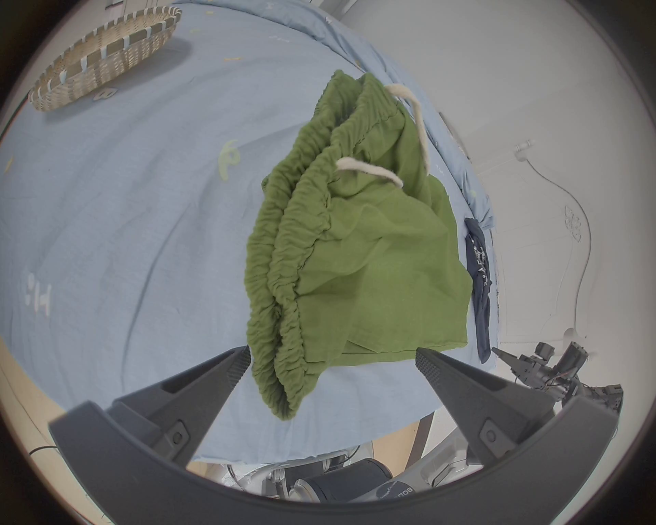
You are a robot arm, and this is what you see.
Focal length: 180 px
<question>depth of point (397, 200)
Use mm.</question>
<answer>Close to 133 mm.</answer>
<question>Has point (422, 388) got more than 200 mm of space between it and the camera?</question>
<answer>Yes.</answer>
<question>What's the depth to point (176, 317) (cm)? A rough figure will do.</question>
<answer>That's 11 cm.</answer>
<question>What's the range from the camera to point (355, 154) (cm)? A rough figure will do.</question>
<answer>Depth: 11 cm.</answer>
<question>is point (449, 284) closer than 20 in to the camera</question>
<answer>Yes.</answer>
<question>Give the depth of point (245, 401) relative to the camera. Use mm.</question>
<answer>116 mm from the camera.</answer>
